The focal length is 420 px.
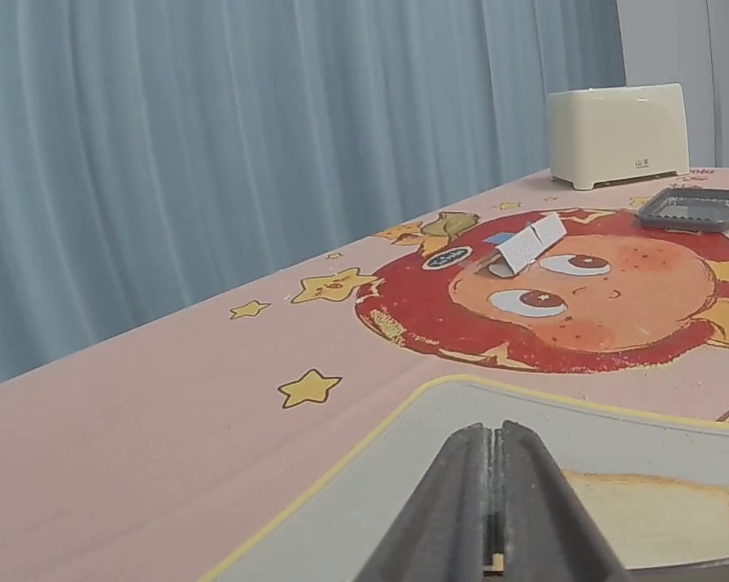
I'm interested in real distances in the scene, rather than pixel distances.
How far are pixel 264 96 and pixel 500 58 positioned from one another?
0.860 meters

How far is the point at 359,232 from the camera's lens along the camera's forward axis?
1.080m

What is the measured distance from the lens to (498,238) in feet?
1.425

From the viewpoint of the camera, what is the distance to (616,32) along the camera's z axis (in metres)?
1.676

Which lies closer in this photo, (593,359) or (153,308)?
(593,359)

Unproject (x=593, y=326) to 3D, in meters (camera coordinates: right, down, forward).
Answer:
(0.143, 0.026, 0.244)

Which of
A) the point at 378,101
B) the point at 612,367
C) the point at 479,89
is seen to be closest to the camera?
the point at 612,367

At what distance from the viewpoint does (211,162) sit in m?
0.819

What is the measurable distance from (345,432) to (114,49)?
79.2 cm

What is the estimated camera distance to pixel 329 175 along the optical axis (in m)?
0.988

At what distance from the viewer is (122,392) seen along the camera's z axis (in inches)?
11.18

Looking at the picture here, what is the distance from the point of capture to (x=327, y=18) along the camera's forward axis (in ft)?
2.867

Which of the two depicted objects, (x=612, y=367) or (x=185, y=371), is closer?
(x=612, y=367)

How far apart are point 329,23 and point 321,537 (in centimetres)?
101.7

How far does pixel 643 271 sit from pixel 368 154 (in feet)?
2.734

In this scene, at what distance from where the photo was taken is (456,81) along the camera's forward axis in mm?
1157

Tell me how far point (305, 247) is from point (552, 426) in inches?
33.89

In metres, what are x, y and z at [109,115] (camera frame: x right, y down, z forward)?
(-0.471, -0.289, 0.690)

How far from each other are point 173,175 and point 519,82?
117.9 centimetres

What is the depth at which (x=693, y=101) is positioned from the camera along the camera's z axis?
61.66 inches

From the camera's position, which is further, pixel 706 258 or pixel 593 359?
pixel 706 258

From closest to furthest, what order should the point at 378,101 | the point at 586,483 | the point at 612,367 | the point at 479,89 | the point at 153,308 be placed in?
the point at 586,483, the point at 612,367, the point at 153,308, the point at 378,101, the point at 479,89

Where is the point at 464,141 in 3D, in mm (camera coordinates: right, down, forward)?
(301, -466, 1234)
